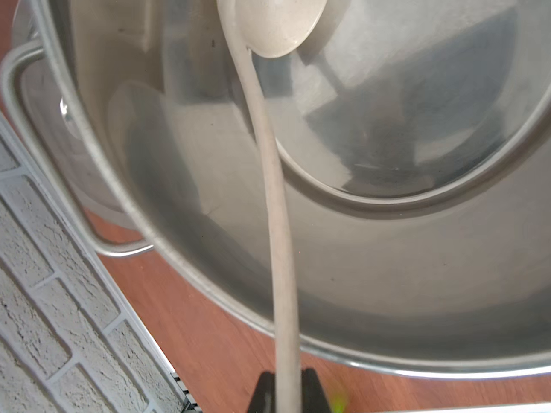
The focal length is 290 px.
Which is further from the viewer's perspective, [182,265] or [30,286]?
[30,286]

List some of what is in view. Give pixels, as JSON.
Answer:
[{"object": "faintly speckled cream plastic ladle", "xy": [275, 6]}]

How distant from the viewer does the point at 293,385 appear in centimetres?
7.2

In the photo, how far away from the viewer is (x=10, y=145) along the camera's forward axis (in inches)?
17.90

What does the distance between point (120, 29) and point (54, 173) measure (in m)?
0.070

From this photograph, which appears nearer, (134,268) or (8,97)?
(8,97)

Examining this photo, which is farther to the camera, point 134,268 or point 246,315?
point 134,268

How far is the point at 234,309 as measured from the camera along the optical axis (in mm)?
135

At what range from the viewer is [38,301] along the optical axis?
16.44 inches

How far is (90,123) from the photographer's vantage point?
0.130 metres

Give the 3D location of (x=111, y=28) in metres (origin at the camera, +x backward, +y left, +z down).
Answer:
(-0.139, 0.075, -0.077)

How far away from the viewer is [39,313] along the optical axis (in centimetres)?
41.4

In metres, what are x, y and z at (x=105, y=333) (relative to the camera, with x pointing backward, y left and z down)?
(-0.474, 0.274, 0.193)

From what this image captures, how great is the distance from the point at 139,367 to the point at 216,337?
19.5 cm

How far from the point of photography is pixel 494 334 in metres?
0.115

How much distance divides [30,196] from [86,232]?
0.416 meters

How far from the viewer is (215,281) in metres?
0.140

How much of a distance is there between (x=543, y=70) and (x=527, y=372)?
0.191 metres
